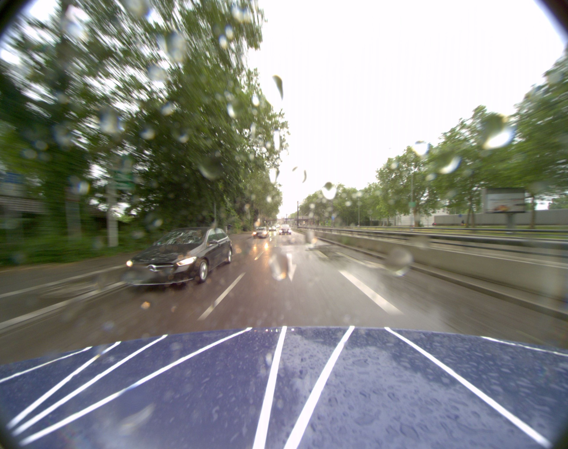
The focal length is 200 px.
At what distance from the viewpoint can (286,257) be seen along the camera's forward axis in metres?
9.95

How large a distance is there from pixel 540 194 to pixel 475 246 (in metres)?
28.5

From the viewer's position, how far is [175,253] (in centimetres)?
528

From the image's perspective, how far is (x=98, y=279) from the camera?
618cm

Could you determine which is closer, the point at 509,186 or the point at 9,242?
the point at 9,242

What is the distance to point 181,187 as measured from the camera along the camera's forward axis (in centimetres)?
1645

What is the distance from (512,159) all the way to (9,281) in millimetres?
31358

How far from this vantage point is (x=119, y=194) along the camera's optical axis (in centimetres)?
1443

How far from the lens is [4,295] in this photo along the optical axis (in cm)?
474

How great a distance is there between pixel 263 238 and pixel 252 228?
28.7 metres

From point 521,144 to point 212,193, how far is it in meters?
28.4

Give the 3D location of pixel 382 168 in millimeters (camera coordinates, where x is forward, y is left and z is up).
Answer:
(52135, -25522, 15054)

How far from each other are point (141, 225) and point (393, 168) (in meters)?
52.3

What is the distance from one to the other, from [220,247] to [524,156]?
2576 centimetres

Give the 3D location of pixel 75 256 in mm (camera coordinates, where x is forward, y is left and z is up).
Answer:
(8157, 8553, -1197)

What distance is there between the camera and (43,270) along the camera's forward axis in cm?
707

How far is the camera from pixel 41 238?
917 cm

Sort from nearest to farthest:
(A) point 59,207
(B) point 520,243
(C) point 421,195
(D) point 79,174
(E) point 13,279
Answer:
1. (E) point 13,279
2. (A) point 59,207
3. (D) point 79,174
4. (B) point 520,243
5. (C) point 421,195

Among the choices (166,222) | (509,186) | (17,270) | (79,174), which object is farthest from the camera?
(509,186)

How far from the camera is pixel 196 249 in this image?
5.69 meters

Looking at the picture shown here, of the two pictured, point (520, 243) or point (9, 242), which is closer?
point (9, 242)

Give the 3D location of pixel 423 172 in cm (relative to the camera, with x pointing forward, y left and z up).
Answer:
(4348, -3006, 1178)

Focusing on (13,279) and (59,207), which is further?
(59,207)
